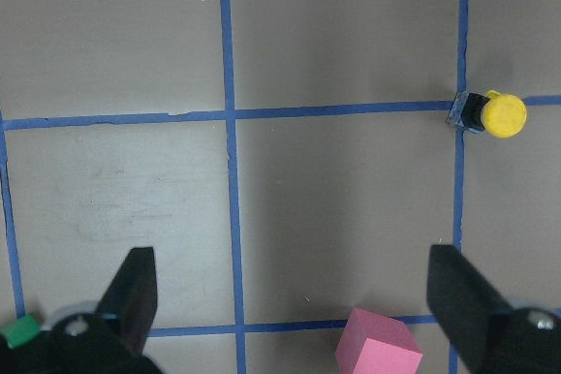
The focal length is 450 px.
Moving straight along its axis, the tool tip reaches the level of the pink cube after 9.7 inches.
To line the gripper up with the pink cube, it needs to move 3.9 inches to the right.
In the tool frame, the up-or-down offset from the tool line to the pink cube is 8.5 inches down.
